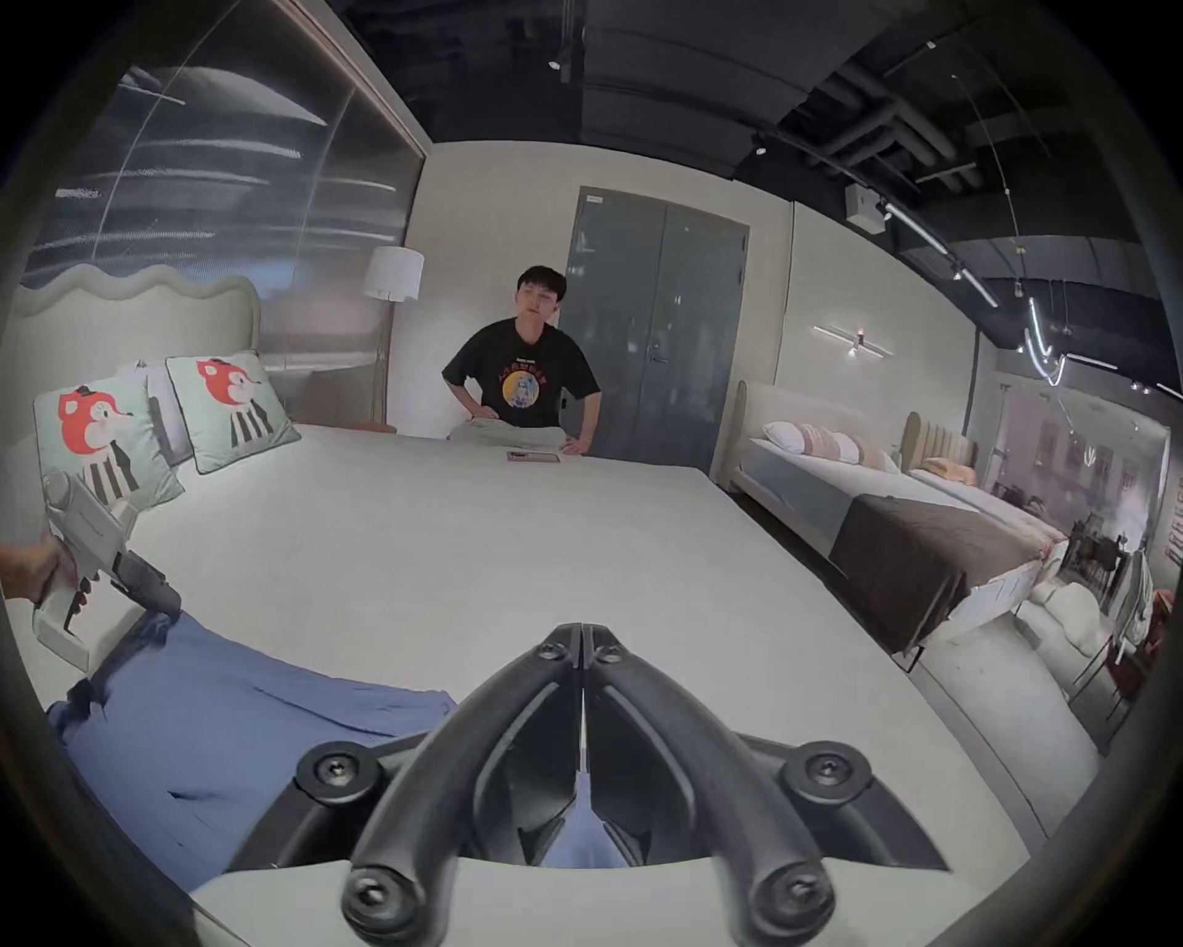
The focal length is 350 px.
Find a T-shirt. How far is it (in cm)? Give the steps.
Position in the image: (519, 376)
Edge pixels: (497, 414), (556, 328)
Apparent size = √((556 − 497)² + (414 − 328)²) = 104 px
Real size ≈ 45.4 cm
Distance from the camera = focal length × real size / apparent size = 350 × 45.4 / 104 = 152.8 cm
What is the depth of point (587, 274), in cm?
240.1
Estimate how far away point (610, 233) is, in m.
2.309
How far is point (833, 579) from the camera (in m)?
1.439
